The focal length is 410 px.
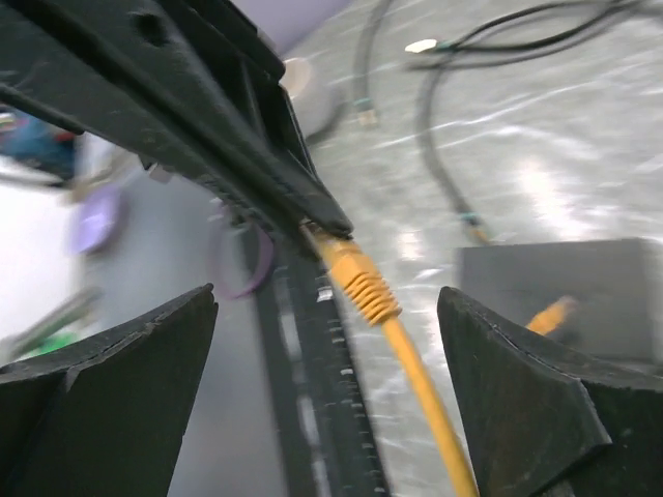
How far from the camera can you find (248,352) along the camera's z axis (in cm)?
55.3

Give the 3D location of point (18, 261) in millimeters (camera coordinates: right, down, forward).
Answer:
(-952, 45, 1196)

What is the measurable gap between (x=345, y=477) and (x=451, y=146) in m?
0.390

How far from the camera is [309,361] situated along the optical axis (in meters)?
0.495

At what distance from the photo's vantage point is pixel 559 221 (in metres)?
0.397

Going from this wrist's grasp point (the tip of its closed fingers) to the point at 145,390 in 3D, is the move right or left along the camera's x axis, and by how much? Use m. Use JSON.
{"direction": "left", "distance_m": 0.042}

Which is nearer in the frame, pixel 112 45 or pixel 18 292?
pixel 112 45

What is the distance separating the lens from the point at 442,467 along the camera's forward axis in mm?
381

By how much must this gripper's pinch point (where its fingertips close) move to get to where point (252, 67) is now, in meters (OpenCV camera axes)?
(-0.029, -0.088, 0.010)

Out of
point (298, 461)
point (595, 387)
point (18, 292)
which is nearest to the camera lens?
point (595, 387)

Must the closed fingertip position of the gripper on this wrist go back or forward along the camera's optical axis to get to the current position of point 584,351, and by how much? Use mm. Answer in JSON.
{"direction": "forward", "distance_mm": 184}

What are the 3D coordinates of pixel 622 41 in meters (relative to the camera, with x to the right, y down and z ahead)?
(0.295, -0.213, 0.420)

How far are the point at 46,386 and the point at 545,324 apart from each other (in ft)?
1.193

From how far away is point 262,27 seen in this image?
0.726 meters

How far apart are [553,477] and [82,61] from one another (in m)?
0.151

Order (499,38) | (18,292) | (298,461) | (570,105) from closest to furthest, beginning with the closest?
(570,105) < (298,461) < (499,38) < (18,292)

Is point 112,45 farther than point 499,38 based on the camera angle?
No

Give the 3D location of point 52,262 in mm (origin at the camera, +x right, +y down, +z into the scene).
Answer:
(-825, 46, 1160)

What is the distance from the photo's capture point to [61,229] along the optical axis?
1.142 metres

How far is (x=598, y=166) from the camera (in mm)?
394

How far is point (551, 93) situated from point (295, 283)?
1.239ft

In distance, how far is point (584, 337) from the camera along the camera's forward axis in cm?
33.5

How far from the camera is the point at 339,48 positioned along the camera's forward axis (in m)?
0.662

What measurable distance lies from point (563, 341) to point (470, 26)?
0.415m

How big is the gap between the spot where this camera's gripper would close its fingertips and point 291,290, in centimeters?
40.4

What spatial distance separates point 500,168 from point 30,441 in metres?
0.460

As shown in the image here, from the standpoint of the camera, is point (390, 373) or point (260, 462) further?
point (260, 462)
